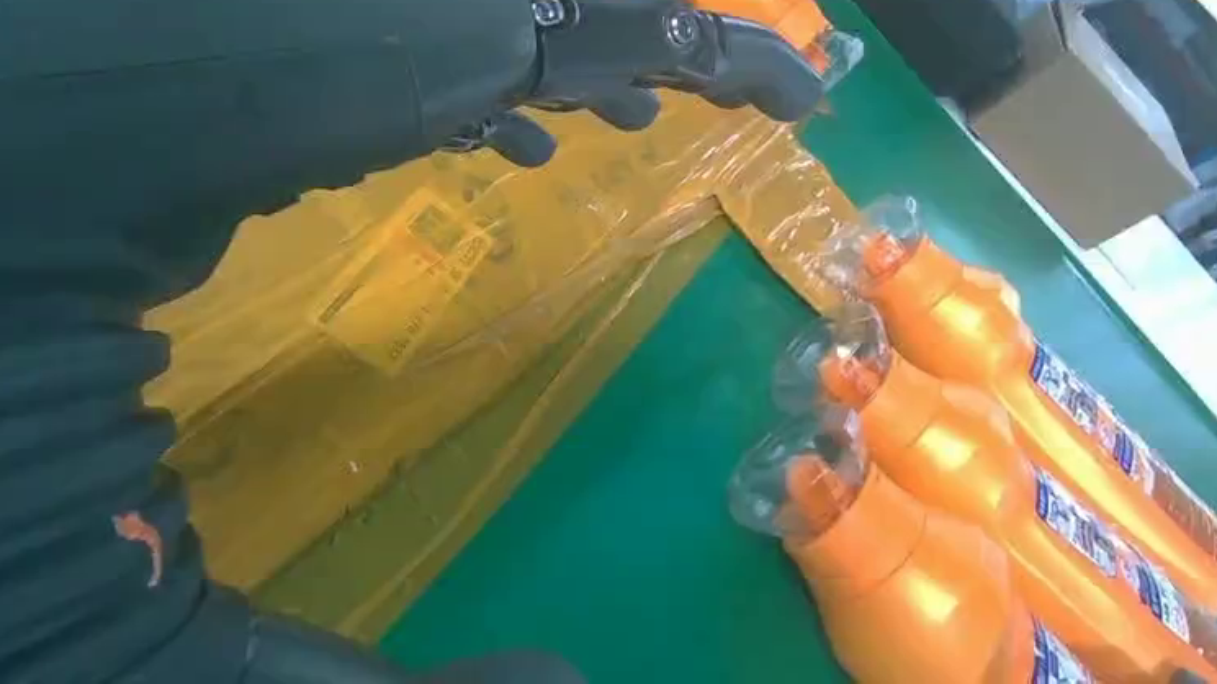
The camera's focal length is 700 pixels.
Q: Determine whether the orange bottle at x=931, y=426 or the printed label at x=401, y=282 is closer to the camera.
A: printed label
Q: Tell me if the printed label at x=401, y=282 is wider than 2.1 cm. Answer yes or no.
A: Yes
